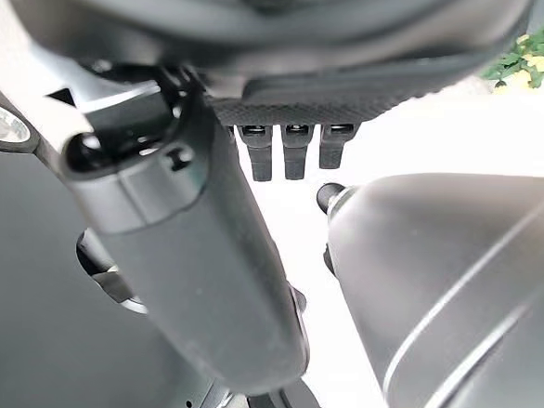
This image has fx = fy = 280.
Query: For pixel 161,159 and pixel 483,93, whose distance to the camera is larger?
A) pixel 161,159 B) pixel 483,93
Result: B)
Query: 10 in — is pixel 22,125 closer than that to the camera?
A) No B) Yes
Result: A)
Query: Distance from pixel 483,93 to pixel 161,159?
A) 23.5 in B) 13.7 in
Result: A)
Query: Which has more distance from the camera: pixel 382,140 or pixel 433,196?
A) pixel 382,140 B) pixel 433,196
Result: A)
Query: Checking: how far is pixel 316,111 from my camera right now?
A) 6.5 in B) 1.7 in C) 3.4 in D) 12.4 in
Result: C)
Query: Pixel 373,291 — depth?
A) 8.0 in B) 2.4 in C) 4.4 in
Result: B)
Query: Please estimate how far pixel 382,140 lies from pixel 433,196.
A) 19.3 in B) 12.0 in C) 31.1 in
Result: A)
